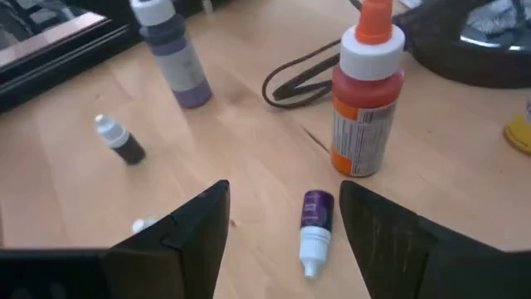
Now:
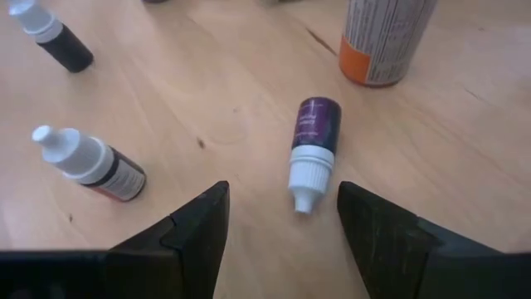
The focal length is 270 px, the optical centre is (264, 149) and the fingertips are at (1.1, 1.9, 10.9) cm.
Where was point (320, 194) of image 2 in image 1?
[322, 263]
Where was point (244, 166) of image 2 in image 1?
[265, 240]
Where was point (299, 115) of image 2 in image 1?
[304, 203]
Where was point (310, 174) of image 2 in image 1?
[314, 248]
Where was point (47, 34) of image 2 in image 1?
[119, 142]
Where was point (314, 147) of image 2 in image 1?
[316, 228]
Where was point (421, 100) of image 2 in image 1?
[391, 186]
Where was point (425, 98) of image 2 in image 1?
[393, 184]
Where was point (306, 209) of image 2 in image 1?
[313, 274]
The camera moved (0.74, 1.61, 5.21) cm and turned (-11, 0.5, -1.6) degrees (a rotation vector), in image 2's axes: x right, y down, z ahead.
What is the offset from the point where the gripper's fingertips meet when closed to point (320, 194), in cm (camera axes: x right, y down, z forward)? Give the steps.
Same point in image 1: (322, 263)
Lens distortion: small, but the shift is too small to rely on once the turn is undone
Estimated depth ~ 10.3 cm
Right of the camera = (x - centre x) * depth / focal length = (320 - 264) * 10.3 / 270 = 2.1 cm
Down from the camera = (y - centre y) * depth / focal length = (194 - 149) * 10.3 / 270 = 1.7 cm
Offset = (right, down, depth) - fingertips = (2.1, 1.7, 10.3) - (1.1, 1.9, 10.9) = (1.0, -0.2, -0.6) cm
If I closed now, would that point be between the fingertips? yes
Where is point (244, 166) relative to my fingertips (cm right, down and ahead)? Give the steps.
Same point in image 1: (265, 240)
Lens distortion: small
With the camera's turn undone = (265, 240) rotated by (11, -0.5, 1.6) degrees = (261, 185)
Shift in y = 185 - 166 = 19 px
Pixels from centre = 185 - 149 = 36 px
Depth = (focal length * move down - pixels from centre * move ahead) / shift = (270 * 1.61 - 36 * 5.21) / 19 = (434.7 - 187.56) / 19 = 247.14 / 19 = 13.0 cm
Right of the camera = (x - centre x) * depth / focal length = (244 - 264) * 13.0 / 270 = -1.0 cm
Down from the camera = (y - centre y) * depth / focal length = (166 - 149) * 13.0 / 270 = 0.8 cm
Offset = (right, down, depth) - fingertips = (-1.0, 0.8, 13.0) - (1.1, 1.9, 10.9) = (-2.1, -1.1, 2.1) cm
If I closed now, would that point be between the fingertips? no
